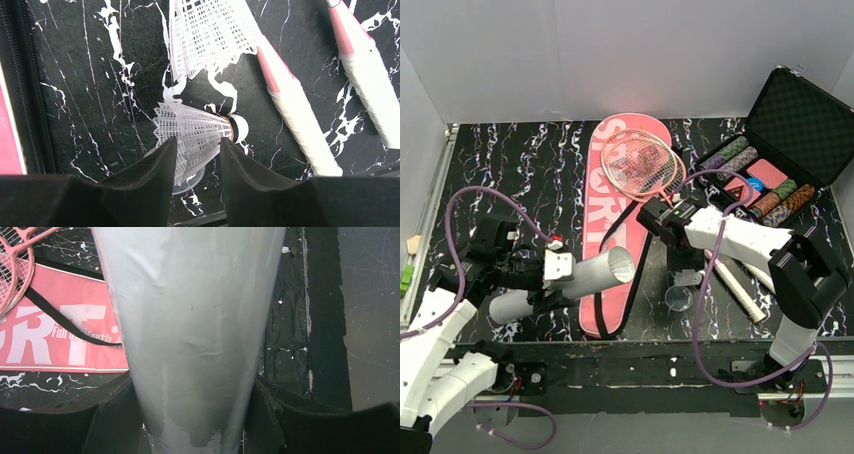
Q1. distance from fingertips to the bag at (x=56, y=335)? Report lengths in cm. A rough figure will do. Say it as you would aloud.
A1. Thirty centimetres.

